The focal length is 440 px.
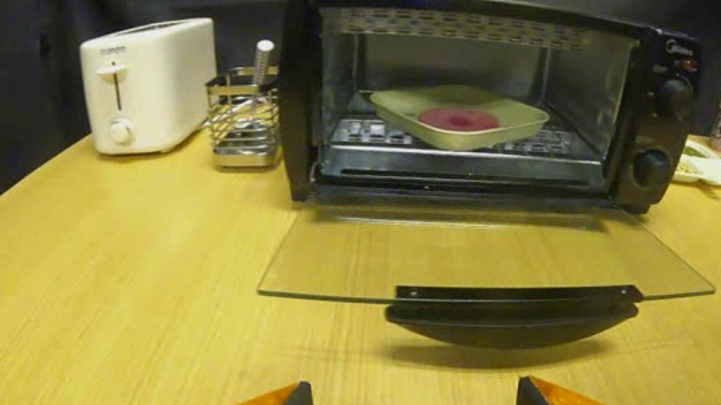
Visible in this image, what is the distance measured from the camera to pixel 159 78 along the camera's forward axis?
426 mm

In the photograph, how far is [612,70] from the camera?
30.9 centimetres

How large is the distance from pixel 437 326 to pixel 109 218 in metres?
0.319

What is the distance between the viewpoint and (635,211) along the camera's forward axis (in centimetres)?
35.5

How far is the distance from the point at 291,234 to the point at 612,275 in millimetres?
250

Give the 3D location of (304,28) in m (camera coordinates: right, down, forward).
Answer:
(-0.044, -0.140, 0.284)

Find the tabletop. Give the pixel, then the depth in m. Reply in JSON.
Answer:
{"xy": [105, 308], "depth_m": 0.249}

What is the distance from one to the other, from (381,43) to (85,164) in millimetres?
408

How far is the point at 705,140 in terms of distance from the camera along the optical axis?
57.8 cm

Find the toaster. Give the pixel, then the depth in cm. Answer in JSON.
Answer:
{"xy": [147, 81], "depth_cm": 41.9}

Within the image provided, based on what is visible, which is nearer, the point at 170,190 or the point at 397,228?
the point at 397,228

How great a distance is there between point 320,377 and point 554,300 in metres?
0.129

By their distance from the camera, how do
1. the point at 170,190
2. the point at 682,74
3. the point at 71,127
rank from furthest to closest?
the point at 71,127, the point at 170,190, the point at 682,74

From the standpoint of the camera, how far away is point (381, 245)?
1.053ft

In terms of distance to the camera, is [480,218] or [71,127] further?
[71,127]

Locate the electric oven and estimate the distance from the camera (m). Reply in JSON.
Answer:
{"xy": [487, 97], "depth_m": 0.449}

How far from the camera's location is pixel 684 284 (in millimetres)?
257

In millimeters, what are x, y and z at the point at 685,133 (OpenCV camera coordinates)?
(275, -70, 287)

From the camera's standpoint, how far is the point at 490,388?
0.650 feet

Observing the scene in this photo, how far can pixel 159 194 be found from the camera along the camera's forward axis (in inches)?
15.49
